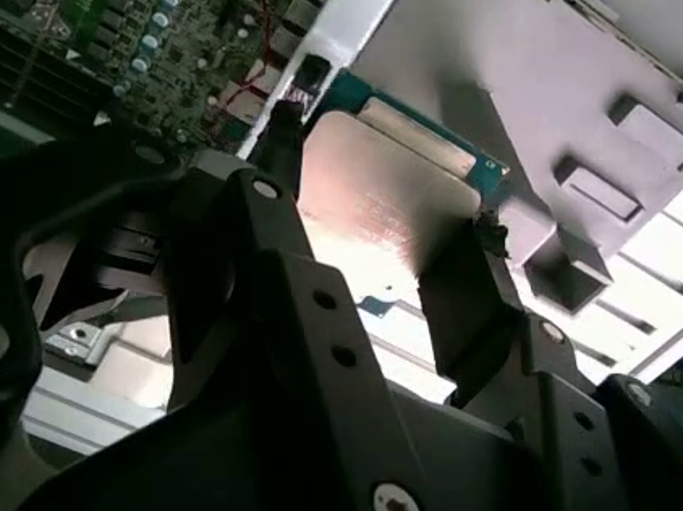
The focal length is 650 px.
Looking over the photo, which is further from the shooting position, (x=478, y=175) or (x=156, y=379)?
(x=156, y=379)

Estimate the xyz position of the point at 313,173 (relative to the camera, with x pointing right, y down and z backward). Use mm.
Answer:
(-6, -18, -141)

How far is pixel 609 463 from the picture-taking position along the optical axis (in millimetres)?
88

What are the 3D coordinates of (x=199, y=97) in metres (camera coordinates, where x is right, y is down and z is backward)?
(-0.080, -0.090, -0.362)

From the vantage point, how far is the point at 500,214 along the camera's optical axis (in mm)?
258

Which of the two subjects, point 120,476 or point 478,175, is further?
point 478,175

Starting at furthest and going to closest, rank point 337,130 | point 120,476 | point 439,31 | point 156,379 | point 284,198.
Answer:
point 439,31 > point 156,379 > point 337,130 > point 284,198 > point 120,476

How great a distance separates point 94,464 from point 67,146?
2.11 inches

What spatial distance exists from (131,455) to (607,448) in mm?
64

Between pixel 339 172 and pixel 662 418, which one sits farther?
pixel 339 172

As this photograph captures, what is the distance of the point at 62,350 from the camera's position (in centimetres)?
27.1

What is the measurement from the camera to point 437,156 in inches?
5.51

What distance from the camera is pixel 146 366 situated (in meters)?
0.274

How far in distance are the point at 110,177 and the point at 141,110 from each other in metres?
0.290

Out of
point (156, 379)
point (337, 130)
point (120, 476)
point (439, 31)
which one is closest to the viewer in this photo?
point (120, 476)

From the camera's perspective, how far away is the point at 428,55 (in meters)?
0.363

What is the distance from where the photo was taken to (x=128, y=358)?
272 mm

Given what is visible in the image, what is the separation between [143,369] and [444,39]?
236 millimetres

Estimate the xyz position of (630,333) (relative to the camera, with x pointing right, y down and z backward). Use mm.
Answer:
(216, 59, -485)

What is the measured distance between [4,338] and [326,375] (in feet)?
0.113

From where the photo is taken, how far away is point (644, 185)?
15.91 inches

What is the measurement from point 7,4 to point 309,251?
1.041ft

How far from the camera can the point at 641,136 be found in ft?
1.235
